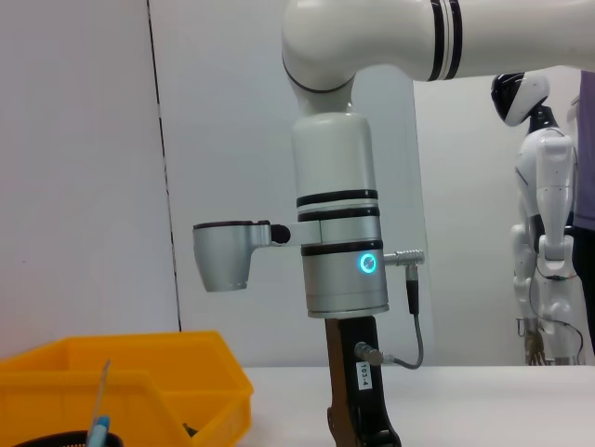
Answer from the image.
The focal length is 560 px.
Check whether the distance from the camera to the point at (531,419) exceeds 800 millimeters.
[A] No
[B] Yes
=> A
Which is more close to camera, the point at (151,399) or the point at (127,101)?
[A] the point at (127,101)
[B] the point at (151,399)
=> B
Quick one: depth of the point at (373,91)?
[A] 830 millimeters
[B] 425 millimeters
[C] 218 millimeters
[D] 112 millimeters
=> A
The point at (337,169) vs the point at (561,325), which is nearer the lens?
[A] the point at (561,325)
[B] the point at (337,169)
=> B
